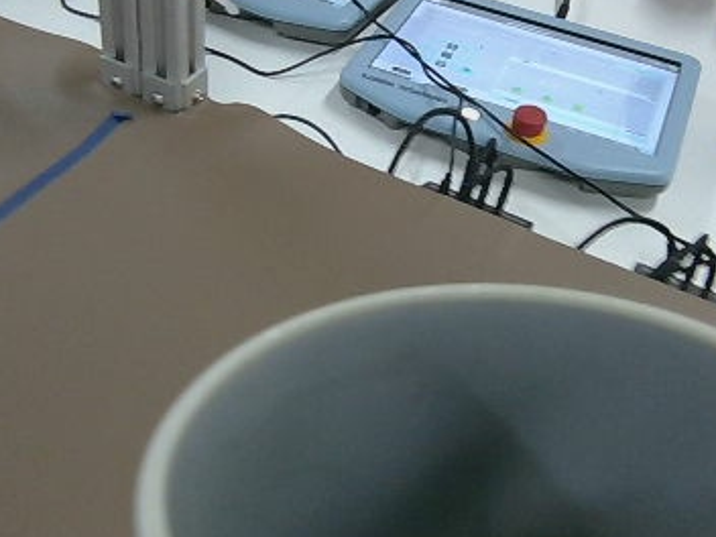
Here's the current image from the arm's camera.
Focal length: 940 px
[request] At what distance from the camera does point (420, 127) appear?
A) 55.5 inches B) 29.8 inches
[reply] B) 29.8 inches
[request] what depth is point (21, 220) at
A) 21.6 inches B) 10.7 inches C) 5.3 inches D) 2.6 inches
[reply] A) 21.6 inches
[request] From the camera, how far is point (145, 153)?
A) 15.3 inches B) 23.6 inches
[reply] B) 23.6 inches
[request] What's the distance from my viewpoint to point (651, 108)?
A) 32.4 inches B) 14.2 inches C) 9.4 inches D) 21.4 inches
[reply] A) 32.4 inches
